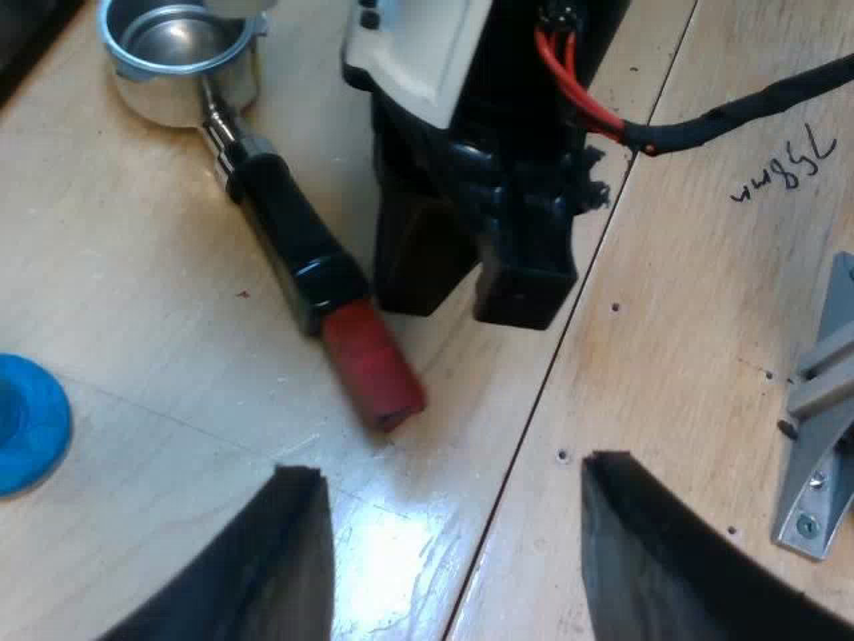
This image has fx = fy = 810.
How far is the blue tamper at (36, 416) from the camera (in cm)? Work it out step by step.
Actual span ≈ 4.2 cm
Edge pixels: (36, 363), (36, 484)
Span in the image = 484 − 363 = 121 px
Distance from the camera = focal length × actual span ÷ span in the image = 810 × 4.2 ÷ 121 = 28.1 cm
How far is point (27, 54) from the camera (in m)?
0.339
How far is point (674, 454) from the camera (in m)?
0.322
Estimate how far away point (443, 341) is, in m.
0.327
